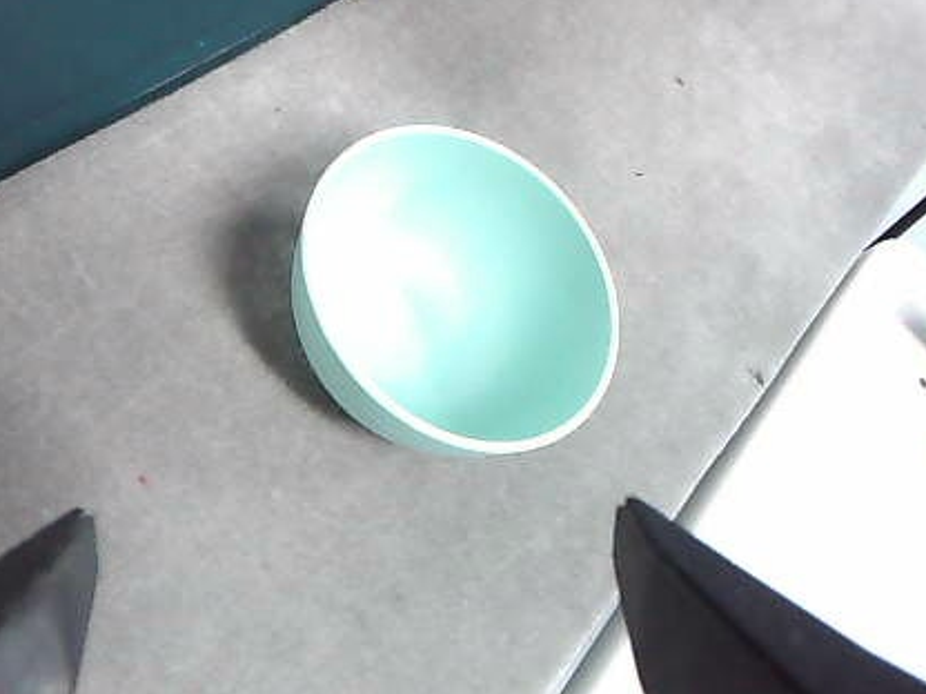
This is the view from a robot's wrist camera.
Q: Lateral offset direction of the bowl at x=459, y=292 relative to the TCP: left or right?
A: Measured against the claw, the bowl at x=459, y=292 lies right.
Q: How far does the TCP still need to travel forward to reach the level of the bowl at x=459, y=292?
A: Looking down the gripper's axis, the fingertips are behind the bowl at x=459, y=292 by 27.4 cm.
